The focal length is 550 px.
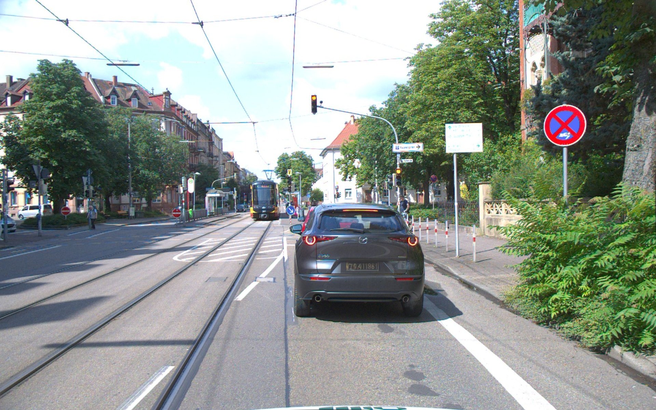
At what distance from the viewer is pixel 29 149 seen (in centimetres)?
4648

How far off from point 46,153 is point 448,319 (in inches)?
1766

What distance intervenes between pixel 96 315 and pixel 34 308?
160cm

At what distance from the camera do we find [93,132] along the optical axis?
48.3 m

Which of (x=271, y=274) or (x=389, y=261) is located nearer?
(x=389, y=261)

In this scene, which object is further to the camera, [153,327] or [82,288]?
[82,288]

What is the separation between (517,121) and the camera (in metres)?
36.5

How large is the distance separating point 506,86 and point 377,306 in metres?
31.1

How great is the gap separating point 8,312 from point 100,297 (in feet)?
4.70

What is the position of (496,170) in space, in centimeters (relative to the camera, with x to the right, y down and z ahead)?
(633, -116, 2142)

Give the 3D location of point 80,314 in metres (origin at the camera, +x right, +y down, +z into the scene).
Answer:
(-3.60, 1.53, 7.87)

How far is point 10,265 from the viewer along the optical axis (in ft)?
53.2

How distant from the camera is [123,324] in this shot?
7093 millimetres

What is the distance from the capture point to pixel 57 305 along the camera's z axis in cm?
862

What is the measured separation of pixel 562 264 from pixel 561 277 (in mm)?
290

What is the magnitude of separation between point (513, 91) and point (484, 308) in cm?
3088

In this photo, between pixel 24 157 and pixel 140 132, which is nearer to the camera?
pixel 24 157

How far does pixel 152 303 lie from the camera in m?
8.66

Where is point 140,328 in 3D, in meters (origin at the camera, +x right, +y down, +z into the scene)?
(-2.41, 1.50, 6.87)

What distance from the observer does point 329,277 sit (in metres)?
7.19

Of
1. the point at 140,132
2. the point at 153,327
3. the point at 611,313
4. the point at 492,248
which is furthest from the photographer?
the point at 140,132

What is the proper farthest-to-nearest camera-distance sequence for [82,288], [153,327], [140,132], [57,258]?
[140,132] → [57,258] → [82,288] → [153,327]

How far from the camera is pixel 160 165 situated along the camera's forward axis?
68.7m
